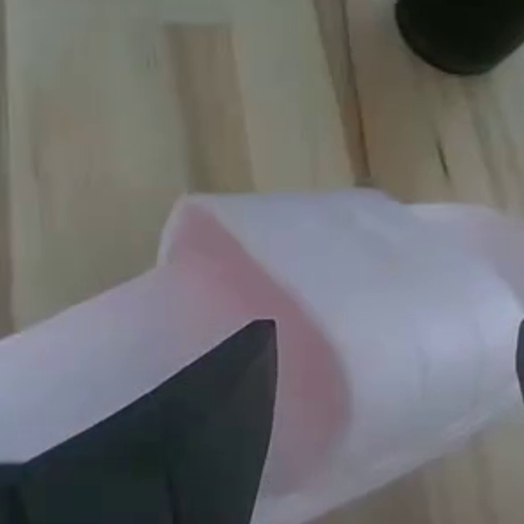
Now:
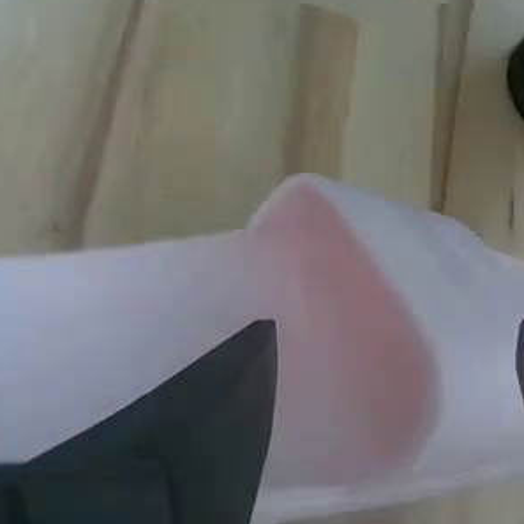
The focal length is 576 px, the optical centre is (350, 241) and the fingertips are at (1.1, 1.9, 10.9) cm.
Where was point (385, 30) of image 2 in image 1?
[258, 22]
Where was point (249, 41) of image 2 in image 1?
[122, 78]
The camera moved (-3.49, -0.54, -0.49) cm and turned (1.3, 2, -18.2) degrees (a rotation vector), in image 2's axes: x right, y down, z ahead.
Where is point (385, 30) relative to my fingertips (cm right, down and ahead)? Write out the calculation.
In image 1: (258, 22)
Lens distortion: small
Without the rotation = (258, 22) rotated by (-1.3, -2, 18.2) degrees = (309, 15)
Parallax in x = 309 - 385 = -76 px
Pixels from centre = 309 - 350 = -41 px
Depth = (focal length * move right - pixels from centre * move ahead) / parallax = (576 * (-3.49) - (-41) * (-0.49)) / (-76) = (-2010.24 - 20.09) / (-76) = -2030.33 / (-76) = 26.7 cm
Right of the camera = (x - centre x) * depth / focal length = (385 - 350) * 26.7 / 576 = 1.6 cm
Down from the camera = (y - centre y) * depth / focal length = (30 - 241) * 26.7 / 576 = -9.8 cm
From the fingertips = (right, down, depth) - fingertips = (1.6, -9.8, 26.7) - (1.1, 1.9, 10.9) = (0.5, -11.7, 15.8) cm
Would the fingertips close on that exact spot? no
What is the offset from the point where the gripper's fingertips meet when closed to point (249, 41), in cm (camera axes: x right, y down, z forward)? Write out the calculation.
In image 1: (122, 78)
Lens distortion: small
Without the rotation = (122, 78) rotated by (-1.3, -2, 18.2) degrees = (162, 23)
Parallax in x = 162 - 249 = -87 px
Pixels from centre = 162 - 350 = -188 px
Depth = (focal length * move right - pixels from centre * move ahead) / parallax = (576 * (-3.49) - (-188) * (-0.49)) / (-87) = (-2010.24 - 92.12) / (-87) = -2102.36 / (-87) = 24.2 cm
Right of the camera = (x - centre x) * depth / focal length = (249 - 350) * 24.2 / 576 = -4.2 cm
Down from the camera = (y - centre y) * depth / focal length = (41 - 241) * 24.2 / 576 = -8.4 cm
From the fingertips = (right, down, depth) - fingertips = (-4.2, -8.4, 24.2) - (1.1, 1.9, 10.9) = (-5.3, -10.3, 13.3) cm
Would the fingertips close on that exact spot? no
